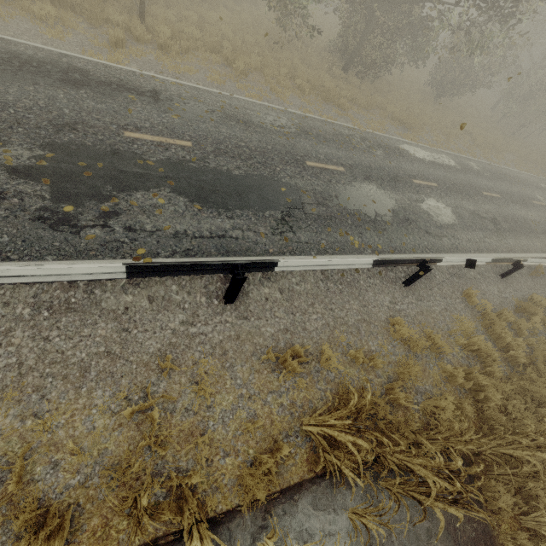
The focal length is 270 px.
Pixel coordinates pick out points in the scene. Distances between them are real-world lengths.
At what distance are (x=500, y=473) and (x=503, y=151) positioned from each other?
2365cm

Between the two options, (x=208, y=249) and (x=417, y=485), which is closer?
(x=417, y=485)

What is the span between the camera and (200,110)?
8258 millimetres

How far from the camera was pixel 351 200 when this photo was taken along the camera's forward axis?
8.45m

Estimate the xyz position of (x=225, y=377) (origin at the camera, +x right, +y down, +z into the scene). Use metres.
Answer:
(-0.77, 1.70, 4.44)

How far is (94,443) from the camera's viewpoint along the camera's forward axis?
11.3 ft

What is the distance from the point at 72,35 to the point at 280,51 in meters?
9.81

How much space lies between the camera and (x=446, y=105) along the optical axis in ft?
74.0

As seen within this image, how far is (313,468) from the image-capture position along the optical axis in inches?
163

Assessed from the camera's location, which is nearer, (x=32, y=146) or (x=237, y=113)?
(x=32, y=146)

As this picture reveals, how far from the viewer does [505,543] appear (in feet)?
15.6

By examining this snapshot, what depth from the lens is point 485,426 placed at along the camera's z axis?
18.3 ft

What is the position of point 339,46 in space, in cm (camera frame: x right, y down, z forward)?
(396, -1338, 1612)

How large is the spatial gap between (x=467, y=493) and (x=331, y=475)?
6.07 ft

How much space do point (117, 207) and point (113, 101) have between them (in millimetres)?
3730

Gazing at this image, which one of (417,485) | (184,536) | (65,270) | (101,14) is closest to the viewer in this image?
(184,536)

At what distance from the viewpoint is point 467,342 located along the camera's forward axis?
22.4ft

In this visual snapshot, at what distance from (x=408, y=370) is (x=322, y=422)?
2571mm

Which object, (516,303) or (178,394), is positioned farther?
(516,303)

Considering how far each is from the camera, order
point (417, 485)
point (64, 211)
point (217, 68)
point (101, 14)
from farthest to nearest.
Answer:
point (217, 68) > point (101, 14) > point (64, 211) > point (417, 485)

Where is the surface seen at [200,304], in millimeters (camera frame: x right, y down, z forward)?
(-1332, 584, 4984)

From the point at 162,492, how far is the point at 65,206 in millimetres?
4808

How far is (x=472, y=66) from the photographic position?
1991 cm
